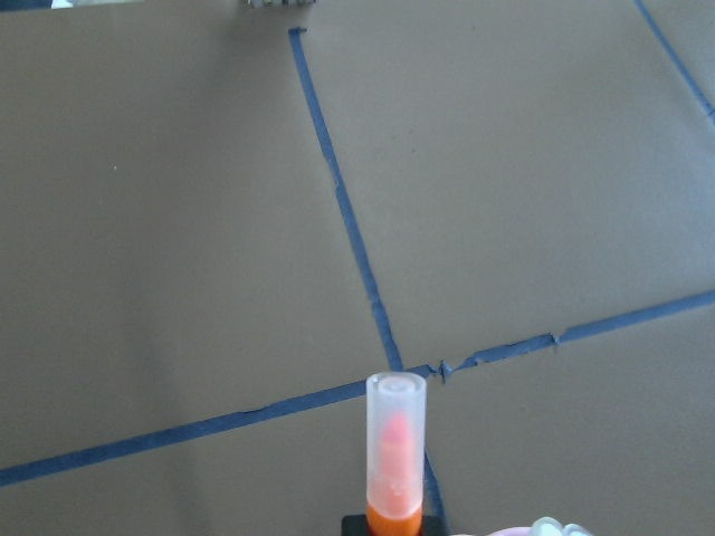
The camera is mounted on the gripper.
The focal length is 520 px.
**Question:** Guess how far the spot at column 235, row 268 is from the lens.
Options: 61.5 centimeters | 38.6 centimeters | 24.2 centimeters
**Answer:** 38.6 centimeters

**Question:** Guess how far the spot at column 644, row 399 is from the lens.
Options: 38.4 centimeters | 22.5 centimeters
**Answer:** 38.4 centimeters

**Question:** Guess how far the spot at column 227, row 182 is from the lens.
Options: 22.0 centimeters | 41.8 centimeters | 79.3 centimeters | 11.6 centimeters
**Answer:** 41.8 centimeters

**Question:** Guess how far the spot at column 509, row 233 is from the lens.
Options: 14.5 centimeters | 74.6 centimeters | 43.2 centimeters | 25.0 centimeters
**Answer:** 43.2 centimeters

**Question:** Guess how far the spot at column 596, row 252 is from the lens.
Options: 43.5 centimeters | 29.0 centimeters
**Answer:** 43.5 centimeters

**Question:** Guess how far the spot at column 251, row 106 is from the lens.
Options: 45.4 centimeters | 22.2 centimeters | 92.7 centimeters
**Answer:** 45.4 centimeters

